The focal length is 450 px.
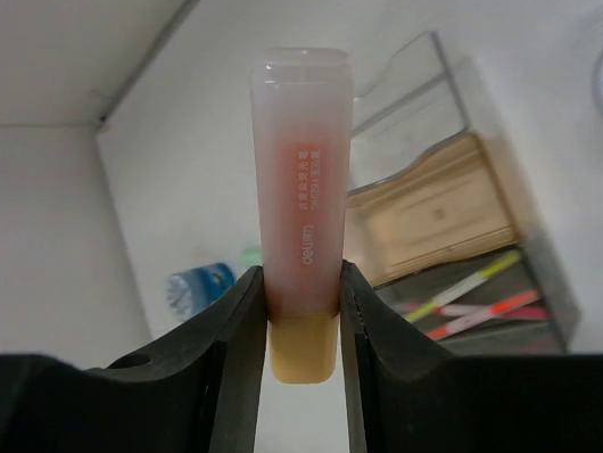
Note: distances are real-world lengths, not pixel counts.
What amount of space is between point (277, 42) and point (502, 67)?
0.835 feet

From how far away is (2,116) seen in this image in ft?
2.534

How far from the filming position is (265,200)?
119 mm

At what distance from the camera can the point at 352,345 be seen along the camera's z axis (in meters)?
0.087

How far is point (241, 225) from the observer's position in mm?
579

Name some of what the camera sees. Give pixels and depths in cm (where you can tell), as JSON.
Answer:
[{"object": "organizer", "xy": [444, 207], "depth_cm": 38.2}, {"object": "green marker", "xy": [253, 257]}]

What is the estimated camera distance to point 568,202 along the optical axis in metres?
0.315

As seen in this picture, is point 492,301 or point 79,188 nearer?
point 492,301

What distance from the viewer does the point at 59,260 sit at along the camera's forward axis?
0.789 metres

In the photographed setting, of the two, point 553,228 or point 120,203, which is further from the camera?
point 120,203

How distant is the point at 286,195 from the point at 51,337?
2.528 feet

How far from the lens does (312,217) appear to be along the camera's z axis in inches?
4.69

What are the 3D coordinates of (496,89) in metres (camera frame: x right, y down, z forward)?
(0.151, -0.106, 0.338)

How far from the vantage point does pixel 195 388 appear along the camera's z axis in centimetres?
6.4

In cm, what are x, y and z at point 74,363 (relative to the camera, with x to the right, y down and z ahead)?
(-37.2, 22.5, 75.3)

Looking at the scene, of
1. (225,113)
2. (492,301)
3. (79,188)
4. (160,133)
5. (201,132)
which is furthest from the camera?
(79,188)

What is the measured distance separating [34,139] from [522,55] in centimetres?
82.4

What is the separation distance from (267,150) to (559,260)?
0.973 ft
